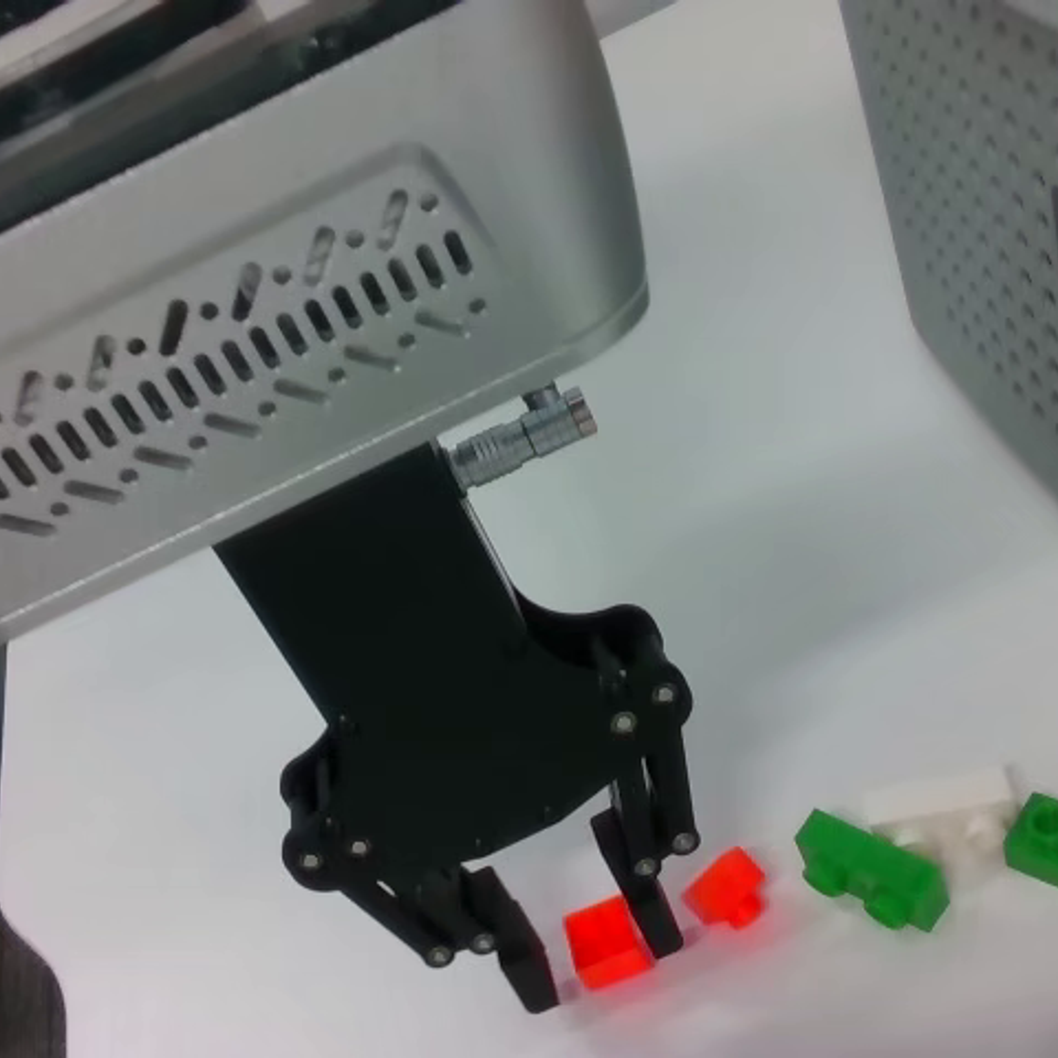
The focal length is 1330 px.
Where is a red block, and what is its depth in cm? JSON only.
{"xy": [607, 946], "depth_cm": 30.5}
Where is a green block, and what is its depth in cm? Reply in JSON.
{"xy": [871, 867], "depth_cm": 29.6}
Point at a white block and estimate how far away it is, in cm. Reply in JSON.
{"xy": [937, 805], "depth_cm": 30.0}
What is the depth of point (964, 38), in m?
0.283
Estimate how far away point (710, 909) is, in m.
0.306
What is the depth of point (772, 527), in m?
0.397
